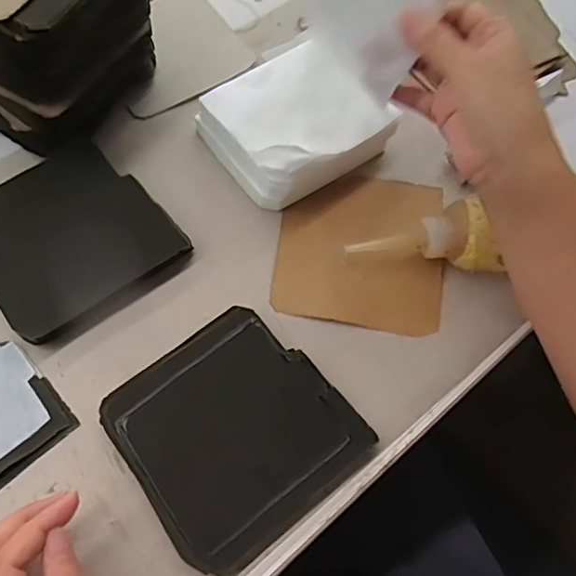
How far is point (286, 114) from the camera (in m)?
0.409
